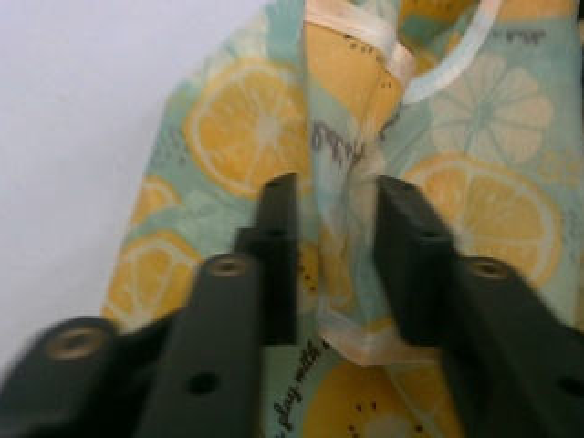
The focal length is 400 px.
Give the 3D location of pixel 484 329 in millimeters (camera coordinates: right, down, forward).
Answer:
(29, 17, 58)

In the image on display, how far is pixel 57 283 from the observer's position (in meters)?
0.129

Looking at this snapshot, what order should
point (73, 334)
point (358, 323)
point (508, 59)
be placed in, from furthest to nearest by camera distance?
point (508, 59) > point (358, 323) > point (73, 334)

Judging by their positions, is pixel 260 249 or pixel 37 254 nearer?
pixel 260 249

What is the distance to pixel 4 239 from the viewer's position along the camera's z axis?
0.134 m

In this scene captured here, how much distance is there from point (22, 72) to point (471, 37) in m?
0.169

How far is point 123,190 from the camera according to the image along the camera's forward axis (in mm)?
144

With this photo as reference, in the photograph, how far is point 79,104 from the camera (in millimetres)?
158

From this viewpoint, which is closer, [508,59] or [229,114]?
[508,59]

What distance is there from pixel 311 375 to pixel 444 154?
0.223 ft

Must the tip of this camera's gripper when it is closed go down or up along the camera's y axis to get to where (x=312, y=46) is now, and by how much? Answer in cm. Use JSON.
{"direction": "up", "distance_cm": 3.9}

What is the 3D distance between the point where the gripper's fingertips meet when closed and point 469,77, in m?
0.057

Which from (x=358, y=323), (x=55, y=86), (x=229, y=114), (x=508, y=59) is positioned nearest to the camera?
(x=358, y=323)

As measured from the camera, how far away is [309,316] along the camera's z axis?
99 mm

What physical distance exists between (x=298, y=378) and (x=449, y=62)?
0.101 m

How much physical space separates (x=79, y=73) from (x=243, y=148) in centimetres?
8.6

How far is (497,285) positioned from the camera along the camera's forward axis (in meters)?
0.066

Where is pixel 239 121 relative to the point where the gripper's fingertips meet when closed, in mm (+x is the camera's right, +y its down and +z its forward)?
(-27, -29, 29)

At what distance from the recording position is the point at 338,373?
0.106 m

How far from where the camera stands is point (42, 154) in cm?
14.8

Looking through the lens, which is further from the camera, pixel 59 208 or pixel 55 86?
pixel 55 86

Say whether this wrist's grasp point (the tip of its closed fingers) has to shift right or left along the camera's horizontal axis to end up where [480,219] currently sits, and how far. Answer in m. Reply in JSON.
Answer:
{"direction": "right", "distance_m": 0.039}

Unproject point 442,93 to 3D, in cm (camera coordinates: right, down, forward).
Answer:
(4.4, -3.6, 11.3)

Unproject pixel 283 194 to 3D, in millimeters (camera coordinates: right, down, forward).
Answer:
(-2, -6, 98)

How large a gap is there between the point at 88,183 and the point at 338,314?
4.09 inches

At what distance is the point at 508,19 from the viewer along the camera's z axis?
11.8cm
